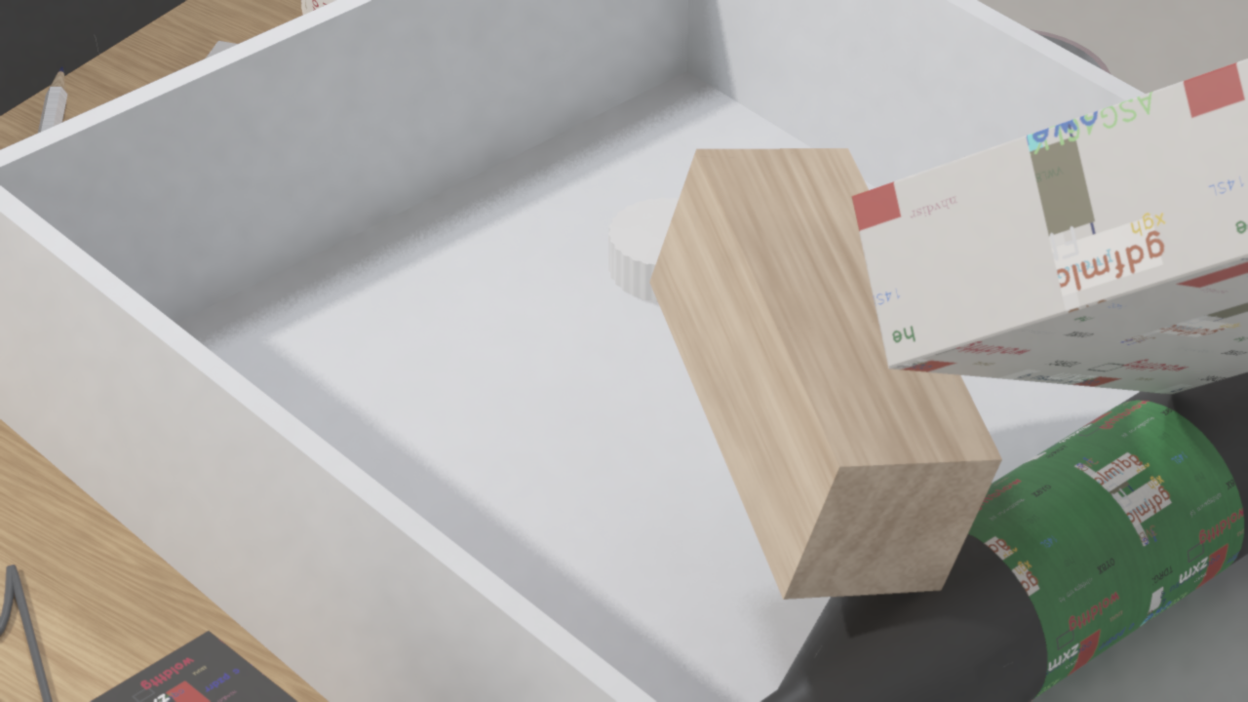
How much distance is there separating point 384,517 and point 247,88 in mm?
302

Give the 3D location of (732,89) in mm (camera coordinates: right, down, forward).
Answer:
(51, -124, 1580)

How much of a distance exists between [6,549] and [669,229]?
30.0 centimetres

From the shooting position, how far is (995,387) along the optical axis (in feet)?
4.634

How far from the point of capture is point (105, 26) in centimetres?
174.1

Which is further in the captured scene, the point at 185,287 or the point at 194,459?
the point at 185,287

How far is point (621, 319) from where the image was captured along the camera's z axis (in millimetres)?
1449

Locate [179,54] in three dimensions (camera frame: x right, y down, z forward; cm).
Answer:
(-21.5, -14.4, 161.7)

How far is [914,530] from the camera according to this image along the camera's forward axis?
3.843 ft

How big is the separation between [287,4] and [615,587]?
0.460 meters

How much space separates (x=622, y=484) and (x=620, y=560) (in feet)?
0.152

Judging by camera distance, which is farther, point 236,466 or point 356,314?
point 356,314

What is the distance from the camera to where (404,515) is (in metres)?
1.169

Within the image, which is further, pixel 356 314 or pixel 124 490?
pixel 356 314

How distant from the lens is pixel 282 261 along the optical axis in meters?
1.472

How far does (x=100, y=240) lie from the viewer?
139.1 cm

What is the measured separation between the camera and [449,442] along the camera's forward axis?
1.383 m
